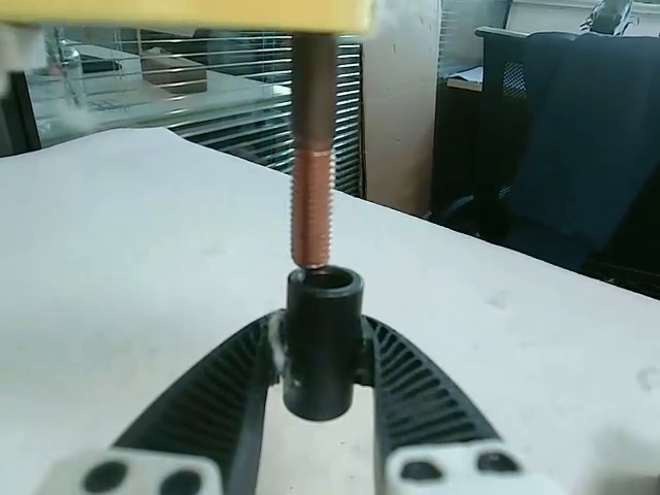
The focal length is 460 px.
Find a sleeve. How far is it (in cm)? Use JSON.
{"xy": [322, 345], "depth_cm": 11.7}
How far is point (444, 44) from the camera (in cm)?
140.7
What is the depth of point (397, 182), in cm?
145.9
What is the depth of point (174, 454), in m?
0.08
